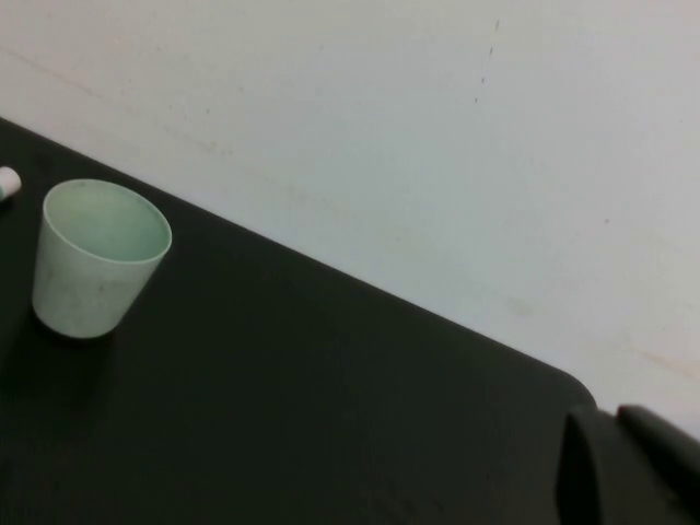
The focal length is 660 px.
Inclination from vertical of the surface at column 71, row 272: 8°
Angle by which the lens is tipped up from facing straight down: 59°
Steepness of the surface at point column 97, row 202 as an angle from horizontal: 66°
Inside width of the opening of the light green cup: 7.6 cm
